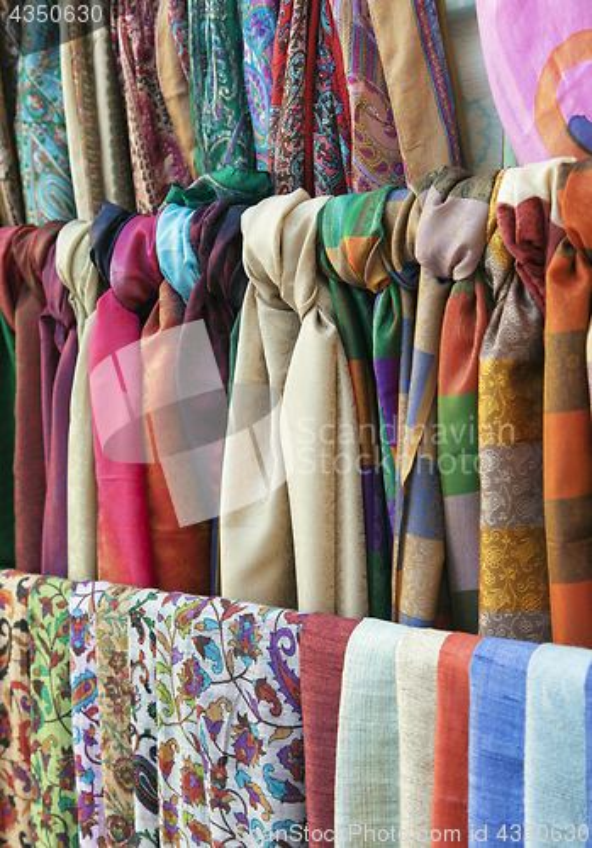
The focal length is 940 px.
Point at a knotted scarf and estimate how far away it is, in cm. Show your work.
Position in the image: (516, 407)
Opposite edges: (509, 635), (526, 167)
Size in the image = √((526 - 509)² + (635 - 167)²) = 468 px
True size ≈ 73.6 cm
Depth = focal length · true size / size in the image = 940 · 73.6 / 468 = 147.8 cm
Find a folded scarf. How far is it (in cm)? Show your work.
Position in the image: (296, 496)
Opposite edges: (282, 197), (299, 608)
Size in the image = √((299 - 282)² + (608 - 197)²) = 411 px
True size ≈ 73.3 cm
Depth = focal length · true size / size in the image = 940 · 73.3 / 411 = 167.6 cm
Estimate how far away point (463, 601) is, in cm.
159.6
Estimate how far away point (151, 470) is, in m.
1.905
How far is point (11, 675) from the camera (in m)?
2.054
